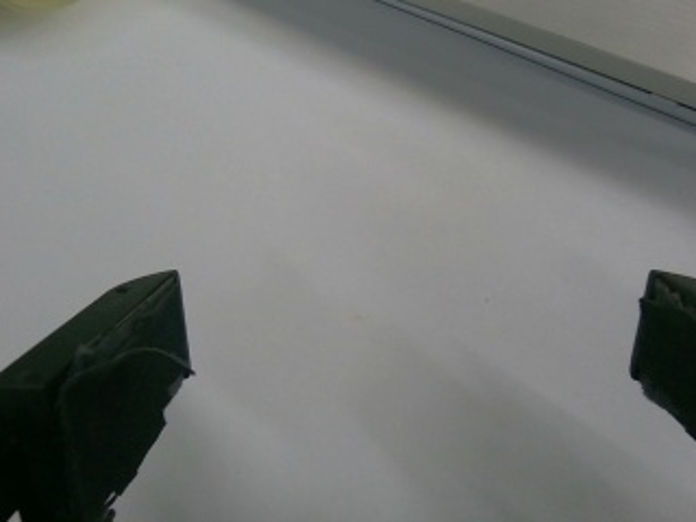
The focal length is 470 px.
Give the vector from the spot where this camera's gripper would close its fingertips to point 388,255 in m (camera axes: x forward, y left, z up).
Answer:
(0.049, -0.001, 0.008)

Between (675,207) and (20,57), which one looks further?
(20,57)

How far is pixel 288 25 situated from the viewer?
239 mm

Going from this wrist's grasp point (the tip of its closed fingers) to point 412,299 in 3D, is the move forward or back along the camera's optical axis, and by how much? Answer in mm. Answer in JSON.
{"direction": "forward", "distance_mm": 40}

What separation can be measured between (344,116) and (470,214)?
72 mm

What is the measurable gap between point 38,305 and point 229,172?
83 mm

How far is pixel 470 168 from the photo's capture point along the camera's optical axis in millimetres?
176

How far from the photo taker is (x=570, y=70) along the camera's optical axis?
0.19m

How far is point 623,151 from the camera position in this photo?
6.72 inches

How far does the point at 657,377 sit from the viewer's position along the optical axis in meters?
0.08

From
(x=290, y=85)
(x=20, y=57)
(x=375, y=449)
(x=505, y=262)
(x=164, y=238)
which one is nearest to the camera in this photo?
(x=375, y=449)

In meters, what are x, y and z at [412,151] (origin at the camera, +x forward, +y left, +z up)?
(0.184, -0.025, 0.043)

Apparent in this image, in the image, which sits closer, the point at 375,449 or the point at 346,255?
the point at 375,449

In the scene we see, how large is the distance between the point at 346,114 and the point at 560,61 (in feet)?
0.30

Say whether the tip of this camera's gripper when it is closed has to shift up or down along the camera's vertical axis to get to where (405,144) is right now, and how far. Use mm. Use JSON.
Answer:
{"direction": "up", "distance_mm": 52}

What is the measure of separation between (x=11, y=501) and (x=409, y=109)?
179 millimetres

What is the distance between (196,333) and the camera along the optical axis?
0.16m

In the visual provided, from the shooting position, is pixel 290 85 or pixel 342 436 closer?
pixel 342 436

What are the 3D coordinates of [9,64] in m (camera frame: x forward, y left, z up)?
(0.252, 0.176, 0.103)

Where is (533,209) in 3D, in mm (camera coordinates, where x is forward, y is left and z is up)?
(163, -65, 18)

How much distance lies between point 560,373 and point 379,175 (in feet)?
0.31

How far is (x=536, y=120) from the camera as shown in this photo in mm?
184

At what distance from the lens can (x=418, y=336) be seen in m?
0.14

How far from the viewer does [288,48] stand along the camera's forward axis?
0.23m

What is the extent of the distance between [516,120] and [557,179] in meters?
0.03

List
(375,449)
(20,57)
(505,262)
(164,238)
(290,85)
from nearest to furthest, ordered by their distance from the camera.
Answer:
(375,449) → (505,262) → (164,238) → (290,85) → (20,57)

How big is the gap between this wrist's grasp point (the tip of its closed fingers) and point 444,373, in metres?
0.04
